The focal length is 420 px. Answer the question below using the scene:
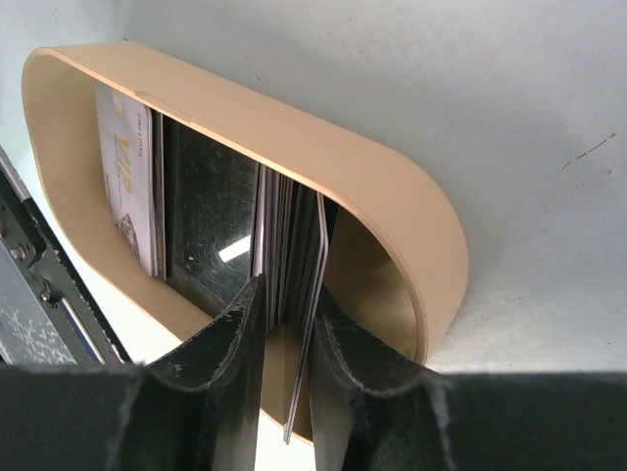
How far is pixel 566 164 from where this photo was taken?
0.350 feet

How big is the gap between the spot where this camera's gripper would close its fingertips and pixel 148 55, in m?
0.10

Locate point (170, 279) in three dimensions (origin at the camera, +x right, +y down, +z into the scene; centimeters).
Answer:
(-6.5, 2.0, 18.9)

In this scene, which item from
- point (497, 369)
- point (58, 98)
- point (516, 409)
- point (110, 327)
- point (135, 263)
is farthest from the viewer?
point (110, 327)

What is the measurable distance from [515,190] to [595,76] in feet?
0.10

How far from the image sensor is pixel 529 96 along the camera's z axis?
0.346 ft

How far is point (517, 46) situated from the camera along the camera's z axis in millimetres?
102

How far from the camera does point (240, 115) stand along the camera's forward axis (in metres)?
0.12

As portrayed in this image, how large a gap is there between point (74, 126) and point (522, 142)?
0.602 feet

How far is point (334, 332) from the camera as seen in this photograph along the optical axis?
94 millimetres

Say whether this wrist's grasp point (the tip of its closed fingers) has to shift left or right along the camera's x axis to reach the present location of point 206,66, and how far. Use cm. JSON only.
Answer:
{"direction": "left", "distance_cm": 3.2}

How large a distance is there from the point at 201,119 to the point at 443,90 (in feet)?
0.22

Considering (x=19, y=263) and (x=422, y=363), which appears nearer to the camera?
(x=422, y=363)

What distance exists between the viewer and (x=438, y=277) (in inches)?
4.14

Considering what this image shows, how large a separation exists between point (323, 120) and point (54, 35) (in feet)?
0.57

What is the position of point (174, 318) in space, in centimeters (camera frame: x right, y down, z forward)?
(-6.1, 3.6, 18.3)

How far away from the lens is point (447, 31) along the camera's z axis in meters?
0.11

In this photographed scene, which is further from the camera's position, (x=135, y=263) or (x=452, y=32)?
(x=135, y=263)

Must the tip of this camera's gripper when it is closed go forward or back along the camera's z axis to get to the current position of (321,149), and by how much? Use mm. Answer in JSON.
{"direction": "back", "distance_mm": 34}

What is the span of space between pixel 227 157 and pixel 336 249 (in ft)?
0.17

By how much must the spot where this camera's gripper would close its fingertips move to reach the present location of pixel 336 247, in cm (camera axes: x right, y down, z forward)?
(1.8, -1.3, 0.4)

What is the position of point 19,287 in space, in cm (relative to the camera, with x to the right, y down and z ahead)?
(-33.3, 5.9, 45.6)

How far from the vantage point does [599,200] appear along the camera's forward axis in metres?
0.11

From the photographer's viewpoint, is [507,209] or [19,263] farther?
[19,263]

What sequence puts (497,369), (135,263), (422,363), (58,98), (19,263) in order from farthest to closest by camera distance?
1. (19,263)
2. (135,263)
3. (58,98)
4. (497,369)
5. (422,363)

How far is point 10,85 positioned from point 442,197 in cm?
30.1

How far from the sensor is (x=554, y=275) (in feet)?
0.39
